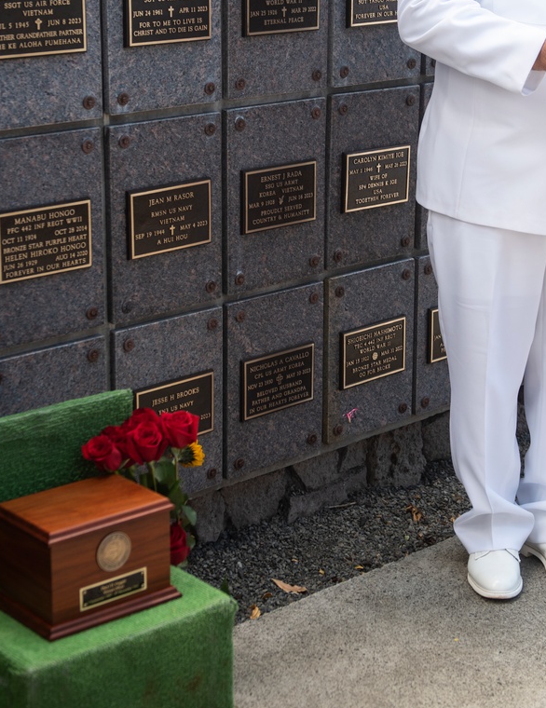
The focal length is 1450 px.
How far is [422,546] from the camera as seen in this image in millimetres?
3744

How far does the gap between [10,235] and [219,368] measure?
70cm

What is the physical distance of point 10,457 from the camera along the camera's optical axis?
8.72 feet

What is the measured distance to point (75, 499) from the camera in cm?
263

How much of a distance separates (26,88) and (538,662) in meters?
1.62

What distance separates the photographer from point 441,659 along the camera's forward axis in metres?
3.15

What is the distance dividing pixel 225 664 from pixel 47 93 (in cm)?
121

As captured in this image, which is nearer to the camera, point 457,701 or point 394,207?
point 457,701

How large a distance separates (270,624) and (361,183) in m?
1.13

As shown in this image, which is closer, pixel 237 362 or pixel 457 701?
pixel 457 701

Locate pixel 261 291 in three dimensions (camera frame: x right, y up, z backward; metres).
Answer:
(-0.03, 0.15, -3.54)

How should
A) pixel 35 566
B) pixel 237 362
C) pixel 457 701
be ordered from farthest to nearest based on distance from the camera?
pixel 237 362 > pixel 457 701 > pixel 35 566

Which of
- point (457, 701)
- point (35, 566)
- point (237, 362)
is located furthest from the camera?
point (237, 362)

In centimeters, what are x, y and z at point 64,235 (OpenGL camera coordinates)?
(-44, 25, -310)

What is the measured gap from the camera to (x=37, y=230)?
3048 mm

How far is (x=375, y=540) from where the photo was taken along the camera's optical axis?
378 cm

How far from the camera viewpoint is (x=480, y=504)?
11.1 ft

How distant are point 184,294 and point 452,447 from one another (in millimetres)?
726

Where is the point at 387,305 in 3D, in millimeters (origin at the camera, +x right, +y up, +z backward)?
(304, 130, -3856)

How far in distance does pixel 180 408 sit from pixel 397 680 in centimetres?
82

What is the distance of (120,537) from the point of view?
258 cm

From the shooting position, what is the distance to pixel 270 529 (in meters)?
3.79

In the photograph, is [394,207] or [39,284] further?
[394,207]
